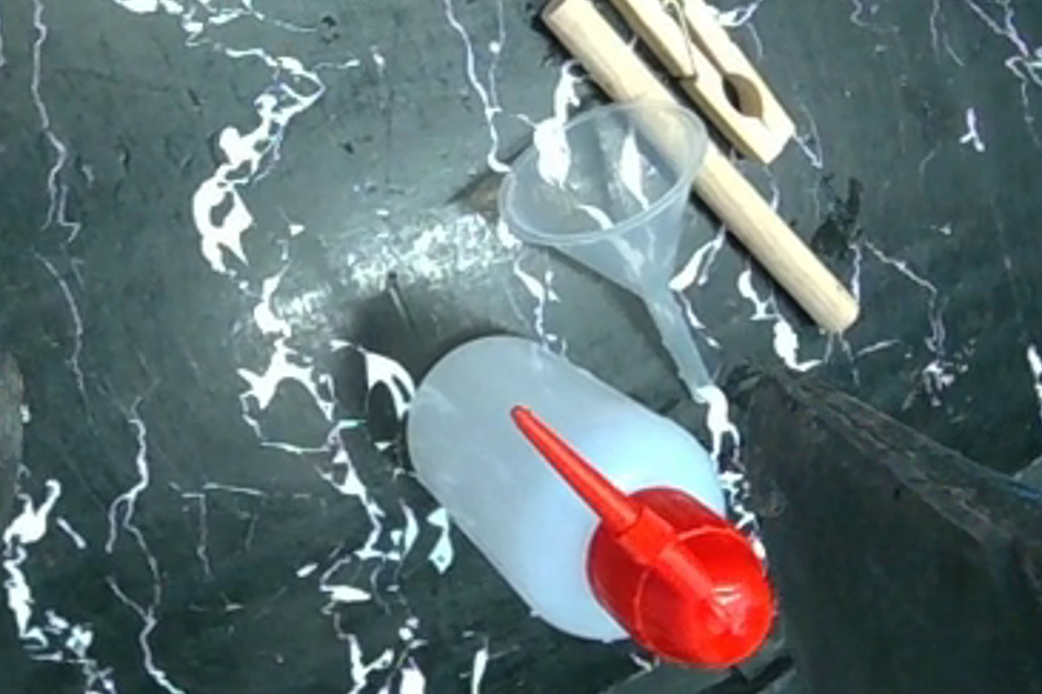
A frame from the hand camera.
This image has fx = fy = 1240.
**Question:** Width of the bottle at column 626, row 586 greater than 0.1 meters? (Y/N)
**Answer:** N

